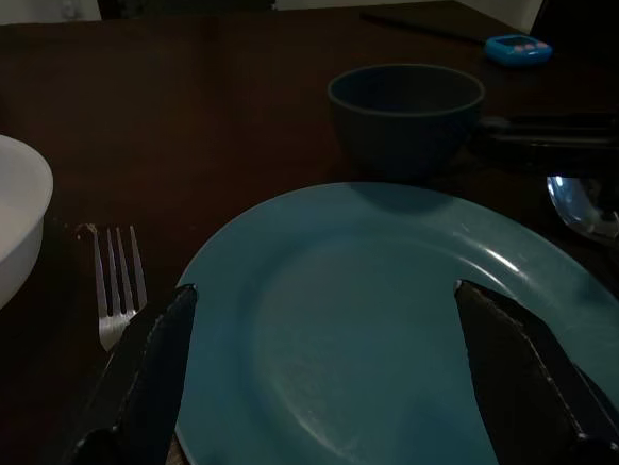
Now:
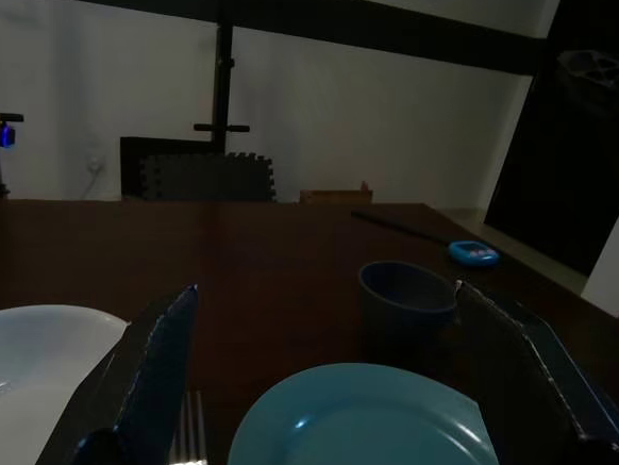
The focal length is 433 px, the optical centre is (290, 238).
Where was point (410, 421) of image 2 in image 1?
[420, 250]
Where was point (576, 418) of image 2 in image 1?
on the gripper
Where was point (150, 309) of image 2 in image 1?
on the gripper
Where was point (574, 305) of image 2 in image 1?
out of view
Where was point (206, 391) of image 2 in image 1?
[152, 229]
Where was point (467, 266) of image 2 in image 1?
[508, 67]
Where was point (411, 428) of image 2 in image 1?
[421, 258]
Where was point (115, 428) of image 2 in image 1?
on the gripper
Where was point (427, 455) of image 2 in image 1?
[441, 290]
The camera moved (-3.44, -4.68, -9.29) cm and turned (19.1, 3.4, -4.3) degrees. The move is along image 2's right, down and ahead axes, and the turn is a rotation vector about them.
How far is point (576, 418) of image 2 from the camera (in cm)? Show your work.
Same point in image 1: it moves with the camera, so can't triangulate
Depth by eye ≈ 6.5 cm
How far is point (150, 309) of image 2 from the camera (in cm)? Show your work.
Same point in image 1: it moves with the camera, so can't triangulate
Depth by eye ≈ 8.8 cm
